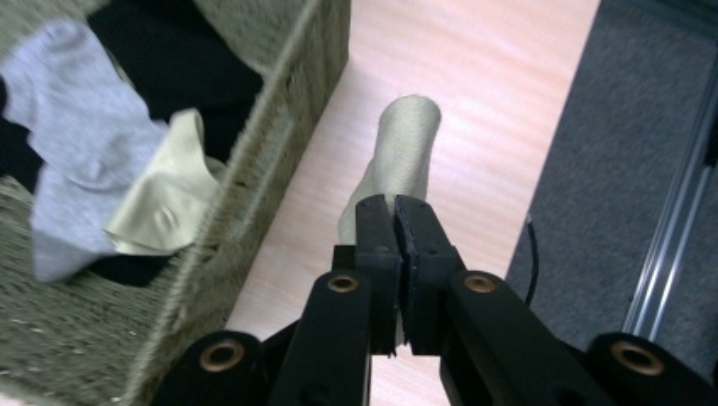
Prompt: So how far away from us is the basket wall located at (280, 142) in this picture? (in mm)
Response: ~212 millimeters

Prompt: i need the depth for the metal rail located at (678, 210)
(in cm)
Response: ~89.0 centimeters

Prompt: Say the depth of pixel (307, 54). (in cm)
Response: ~18.9 centimeters

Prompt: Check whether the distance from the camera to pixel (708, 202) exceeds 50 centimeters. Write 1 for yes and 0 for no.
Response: 1

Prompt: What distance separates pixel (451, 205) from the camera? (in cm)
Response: ~28.4 centimeters

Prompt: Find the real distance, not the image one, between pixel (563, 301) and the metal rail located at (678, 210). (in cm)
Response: ~36.2 centimeters

